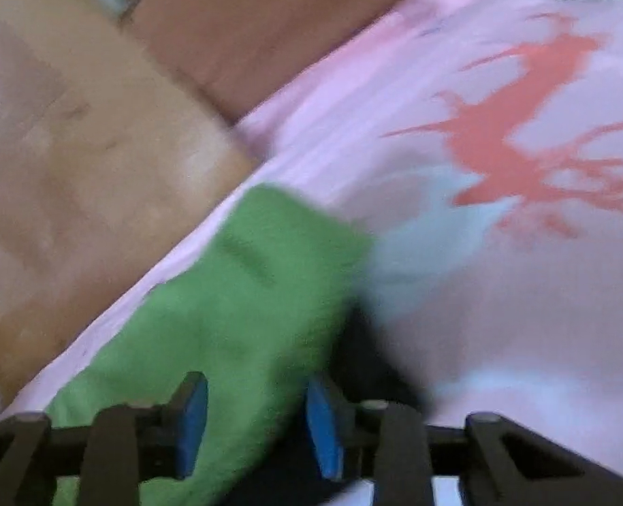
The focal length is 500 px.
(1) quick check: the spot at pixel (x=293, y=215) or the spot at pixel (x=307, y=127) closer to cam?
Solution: The spot at pixel (x=293, y=215)
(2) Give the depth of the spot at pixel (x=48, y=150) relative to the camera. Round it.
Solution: Around 44 cm
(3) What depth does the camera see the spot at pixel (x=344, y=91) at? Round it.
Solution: Around 42 cm
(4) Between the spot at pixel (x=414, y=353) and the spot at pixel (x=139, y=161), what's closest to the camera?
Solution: The spot at pixel (x=414, y=353)
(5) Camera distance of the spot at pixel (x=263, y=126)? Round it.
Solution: Around 46 cm
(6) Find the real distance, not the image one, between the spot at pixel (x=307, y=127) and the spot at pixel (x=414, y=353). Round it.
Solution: Around 29 cm
